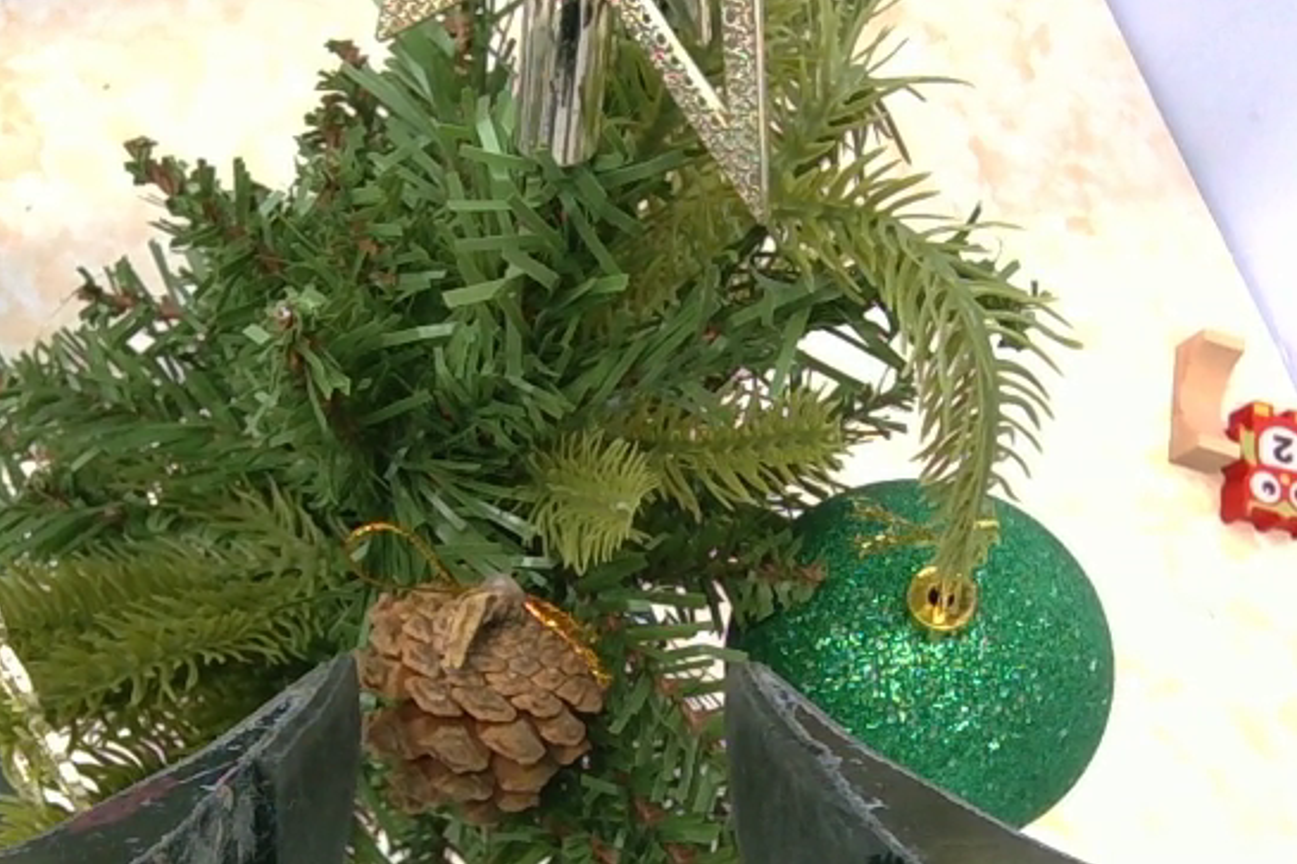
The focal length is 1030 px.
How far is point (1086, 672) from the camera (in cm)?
19.2
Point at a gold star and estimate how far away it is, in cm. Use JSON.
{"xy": [727, 113], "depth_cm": 11.3}
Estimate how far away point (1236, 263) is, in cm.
62.0
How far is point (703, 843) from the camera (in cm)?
16.8
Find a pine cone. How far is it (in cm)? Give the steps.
Position in the image: (481, 679)
Edges: (465, 594), (501, 812)
Apparent span = √((501 - 465)² + (812 - 594)²) = 221 px
True span ≈ 3.6 cm
Depth = focal length × true span / apparent span = 1030 × 3.6 / 221 = 16.8 cm
